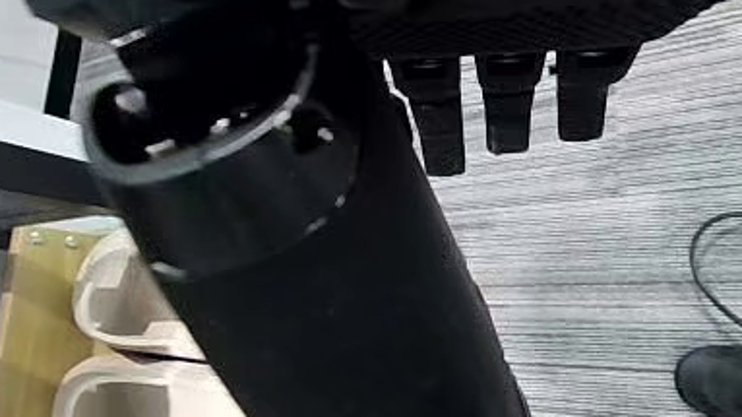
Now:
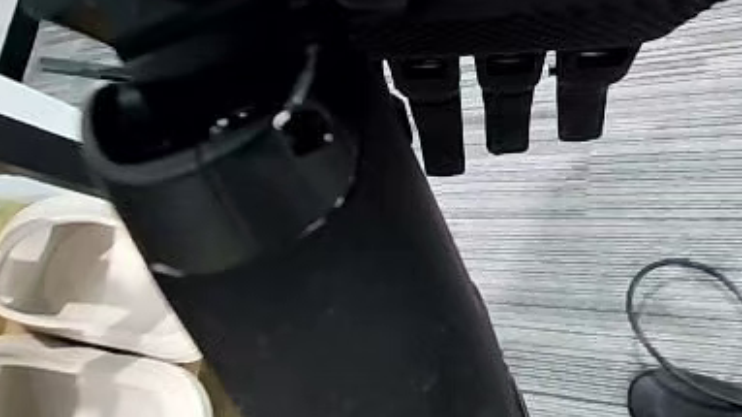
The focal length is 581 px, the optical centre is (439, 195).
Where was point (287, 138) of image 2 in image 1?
on the gripper
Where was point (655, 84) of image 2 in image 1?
[676, 57]
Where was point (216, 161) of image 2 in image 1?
on the gripper
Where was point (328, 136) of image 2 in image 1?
on the gripper
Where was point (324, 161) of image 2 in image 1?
on the gripper
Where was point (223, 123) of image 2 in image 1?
on the gripper
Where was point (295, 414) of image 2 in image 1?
on the gripper
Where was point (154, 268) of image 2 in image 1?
on the gripper
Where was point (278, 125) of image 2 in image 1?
on the gripper
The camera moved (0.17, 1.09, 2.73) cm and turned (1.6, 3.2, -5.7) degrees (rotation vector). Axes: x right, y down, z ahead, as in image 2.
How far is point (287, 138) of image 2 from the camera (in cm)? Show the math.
In image 1: it moves with the camera, so can't triangulate
Depth ≈ 6.2 cm
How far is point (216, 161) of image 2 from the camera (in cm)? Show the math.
In image 1: it moves with the camera, so can't triangulate
Depth ≈ 6.0 cm
